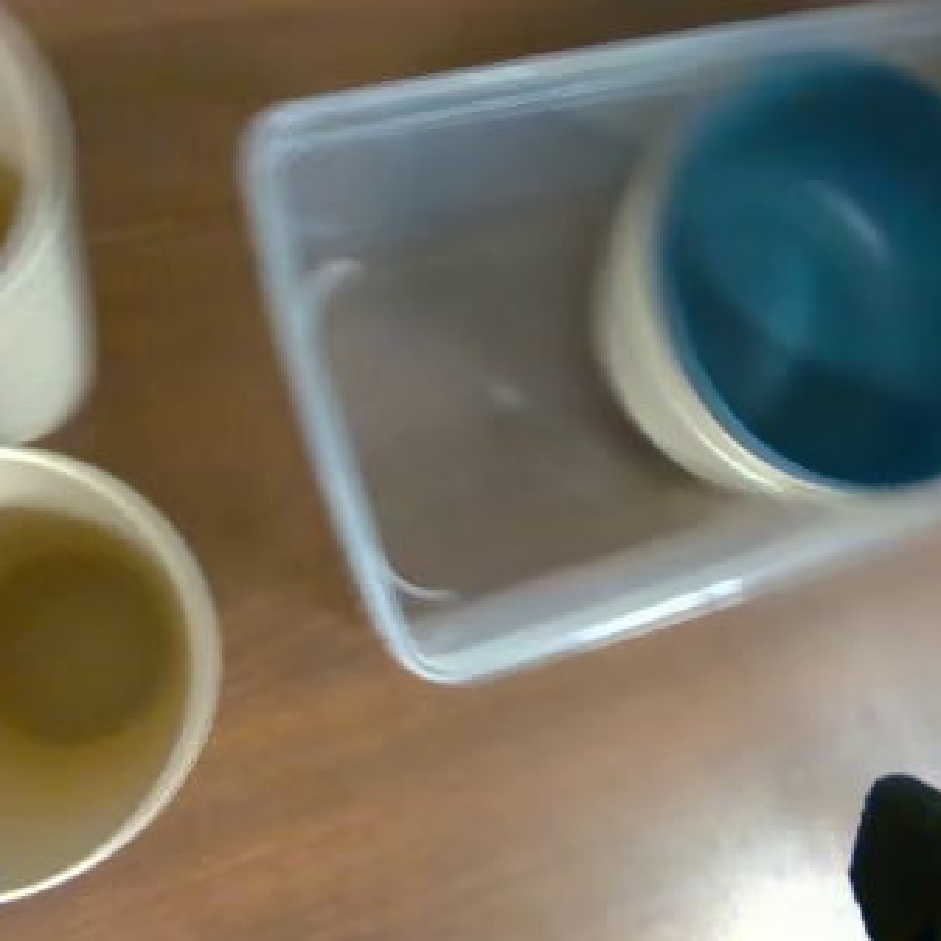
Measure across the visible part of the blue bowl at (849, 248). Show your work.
Physical size: about 16.1 cm
Edges: (807, 59), (892, 486)
Apparent size = sqrt((892 - 807)^2 + (486 - 59)^2) = 435 px
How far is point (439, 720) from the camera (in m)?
0.370
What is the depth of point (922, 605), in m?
0.429
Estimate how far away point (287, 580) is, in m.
0.362
